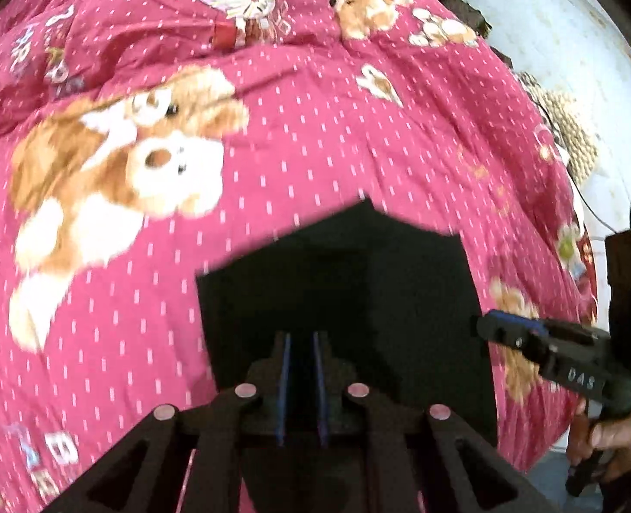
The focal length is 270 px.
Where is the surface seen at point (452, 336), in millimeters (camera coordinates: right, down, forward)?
(112, 63, 190)

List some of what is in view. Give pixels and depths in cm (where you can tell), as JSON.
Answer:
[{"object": "black pants", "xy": [346, 291], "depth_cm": 17.0}, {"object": "pink quilt", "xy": [346, 122], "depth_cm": 23.2}, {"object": "beaded mat", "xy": [576, 140]}, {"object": "white wall", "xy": [563, 57]}]

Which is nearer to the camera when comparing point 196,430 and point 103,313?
point 196,430

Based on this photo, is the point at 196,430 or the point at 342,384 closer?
the point at 196,430

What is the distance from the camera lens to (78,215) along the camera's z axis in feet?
0.449

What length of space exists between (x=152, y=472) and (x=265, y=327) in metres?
0.114

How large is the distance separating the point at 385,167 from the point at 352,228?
3.61 inches

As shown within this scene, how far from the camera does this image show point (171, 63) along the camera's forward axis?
0.609 feet

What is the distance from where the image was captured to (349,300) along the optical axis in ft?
0.556

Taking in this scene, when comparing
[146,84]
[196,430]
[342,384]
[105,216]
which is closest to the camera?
[196,430]

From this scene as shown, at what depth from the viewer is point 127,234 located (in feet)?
0.486

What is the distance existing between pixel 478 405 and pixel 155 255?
0.289 meters

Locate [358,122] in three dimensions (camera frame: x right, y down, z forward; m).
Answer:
(0.043, -0.130, 0.234)

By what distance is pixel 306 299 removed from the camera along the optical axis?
0.530 ft

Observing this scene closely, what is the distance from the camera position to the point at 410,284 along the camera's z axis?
18.8 cm

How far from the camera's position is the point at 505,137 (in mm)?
274

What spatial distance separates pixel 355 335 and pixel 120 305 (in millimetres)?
154

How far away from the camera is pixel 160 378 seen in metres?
0.133
